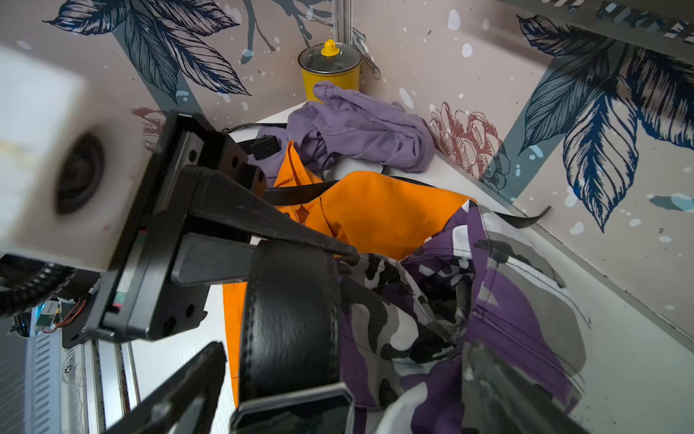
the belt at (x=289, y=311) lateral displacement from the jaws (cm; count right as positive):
-2.1
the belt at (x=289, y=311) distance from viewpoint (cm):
9.0
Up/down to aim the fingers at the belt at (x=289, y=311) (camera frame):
up
